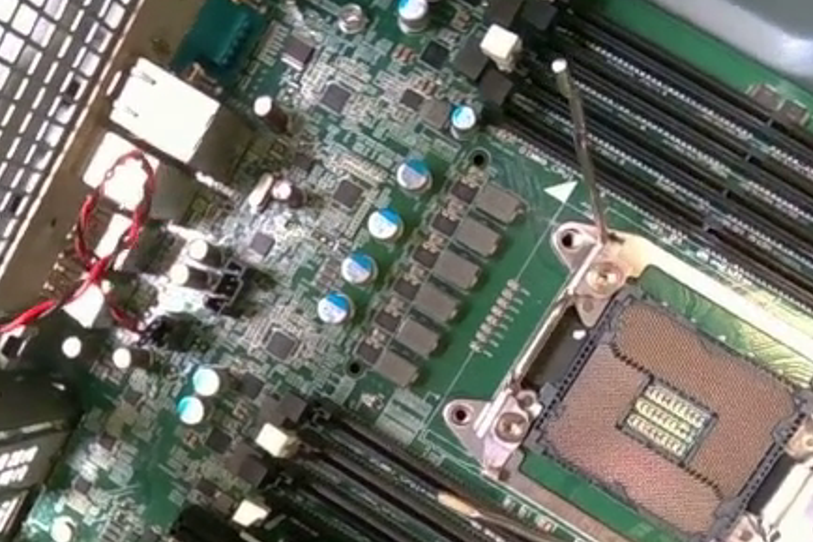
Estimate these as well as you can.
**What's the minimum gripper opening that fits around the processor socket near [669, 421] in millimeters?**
I'd say 59 millimetres.

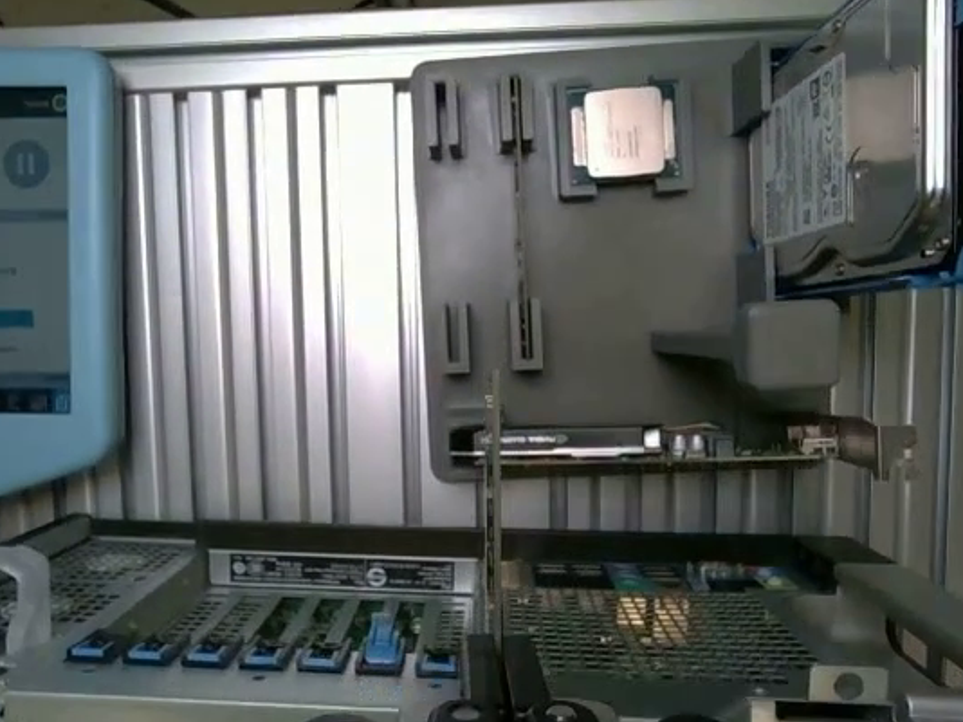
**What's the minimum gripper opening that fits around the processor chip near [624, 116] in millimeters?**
I'd say 38 millimetres.

